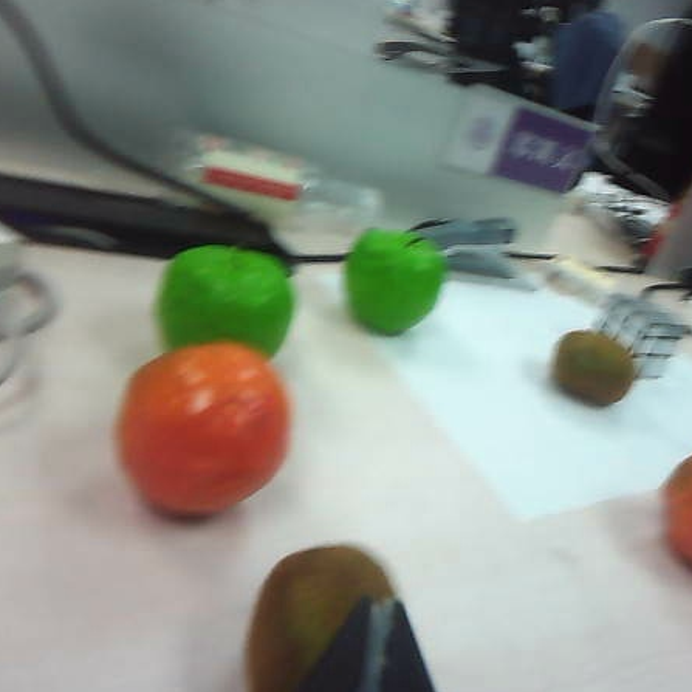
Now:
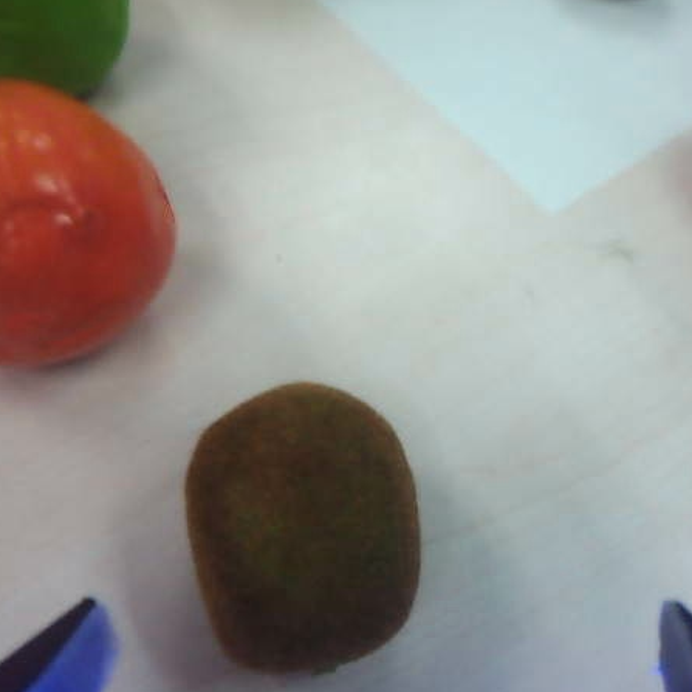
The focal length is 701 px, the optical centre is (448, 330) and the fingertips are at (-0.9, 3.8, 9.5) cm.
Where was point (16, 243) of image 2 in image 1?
[218, 422]
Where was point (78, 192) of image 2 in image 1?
[260, 405]
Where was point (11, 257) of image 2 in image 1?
[212, 428]
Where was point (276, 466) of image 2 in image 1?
[331, 570]
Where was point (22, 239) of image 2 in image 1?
[223, 420]
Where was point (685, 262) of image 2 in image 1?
[612, 576]
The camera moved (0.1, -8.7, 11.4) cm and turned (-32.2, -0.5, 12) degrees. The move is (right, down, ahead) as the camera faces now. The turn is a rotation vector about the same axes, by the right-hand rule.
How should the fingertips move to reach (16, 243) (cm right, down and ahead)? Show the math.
In image 1: (218, 422)
Lens distortion: small
Corrected for the turn = (218, 422) rotated by (32.2, 0.5, -12) degrees = (191, 63)
Disparity in y = 63 − 243 = -180 px
Pixels from centre = 63 − 330 = -267 px
Depth = (focal length × move down − pixels from centre × move ahead) / disparity = (701 × (-8.7) − (-267) × 11.4) / (-180) = (-6098.7 − (-3043.8)) / (-180) = -3054.9 / (-180) = 17.0 cm
Right of the camera = (x − centre x) × depth / focal length = (16 − 448) × 17.0 / 701 = -10.5 cm
Down from the camera = (y − centre y) × depth / focal length = (243 − 330) × 17.0 / 701 = -2.1 cm
From the fingertips = (right, down, depth) − fingertips = (-10.5, -2.1, 17.0) − (-0.9, 3.8, 9.5) = (-9.6, -5.9, 7.5) cm
Would the fingertips close on that exact spot? no
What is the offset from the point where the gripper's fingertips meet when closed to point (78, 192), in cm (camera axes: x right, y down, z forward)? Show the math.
In image 1: (260, 405)
Lens distortion: small
Corrected for the turn = (260, 405) rotated by (32.2, 0.5, -12) degrees = (227, 34)
Disparity in y = 34 − 192 = -158 px
Pixels from centre = 34 − 330 = -296 px
Depth = (focal length × move down − pixels from centre × move ahead) / disparity = (701 × (-8.7) − (-296) × 11.4) / (-158) = (-6098.7 − (-3374.4)) / (-158) = -2724.3 / (-158) = 17.2 cm
Right of the camera = (x − centre x) × depth / focal length = (78 − 448) × 17.2 / 701 = -9.1 cm
Down from the camera = (y − centre y) × depth / focal length = (192 − 330) × 17.2 / 701 = -3.4 cm
From the fingertips = (right, down, depth) − fingertips = (-9.1, -3.4, 17.2) − (-0.9, 3.8, 9.5) = (-8.2, -7.2, 7.7) cm
Would the fingertips close on that exact spot? no
